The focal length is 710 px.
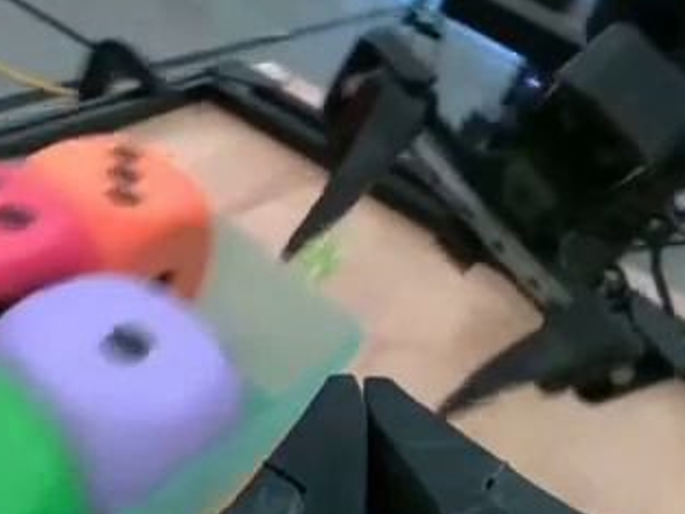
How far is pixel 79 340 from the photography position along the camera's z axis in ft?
0.780

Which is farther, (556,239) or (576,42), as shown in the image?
(576,42)

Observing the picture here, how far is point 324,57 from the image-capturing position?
11.651 feet

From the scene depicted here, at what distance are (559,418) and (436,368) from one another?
0.090m

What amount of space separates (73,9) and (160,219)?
291.3 cm

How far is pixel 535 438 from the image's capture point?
0.446 meters

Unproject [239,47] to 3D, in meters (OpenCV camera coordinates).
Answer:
(-0.478, -0.964, 3.263)

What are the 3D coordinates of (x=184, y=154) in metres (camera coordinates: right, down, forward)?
(-0.124, -0.080, 0.551)

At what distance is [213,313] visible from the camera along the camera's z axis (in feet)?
1.192

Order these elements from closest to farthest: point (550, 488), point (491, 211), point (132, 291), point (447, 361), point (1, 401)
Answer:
1. point (1, 401)
2. point (132, 291)
3. point (491, 211)
4. point (550, 488)
5. point (447, 361)

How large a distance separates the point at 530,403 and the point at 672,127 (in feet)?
0.867

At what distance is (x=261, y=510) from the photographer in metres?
0.064

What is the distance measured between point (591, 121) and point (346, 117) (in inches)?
3.83

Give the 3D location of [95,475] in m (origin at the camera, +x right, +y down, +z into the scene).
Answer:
(-0.080, 0.070, 0.221)

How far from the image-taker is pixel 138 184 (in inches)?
12.99

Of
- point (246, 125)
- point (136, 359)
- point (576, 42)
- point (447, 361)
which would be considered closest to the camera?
point (136, 359)

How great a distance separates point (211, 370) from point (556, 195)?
15.1 centimetres

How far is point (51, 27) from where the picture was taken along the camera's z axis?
2686mm

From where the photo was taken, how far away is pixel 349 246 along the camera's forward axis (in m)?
0.539

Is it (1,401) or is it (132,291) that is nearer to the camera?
(1,401)

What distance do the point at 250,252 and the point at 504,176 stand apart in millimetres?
136

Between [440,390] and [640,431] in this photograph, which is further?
[640,431]

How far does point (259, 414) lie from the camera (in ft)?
0.935
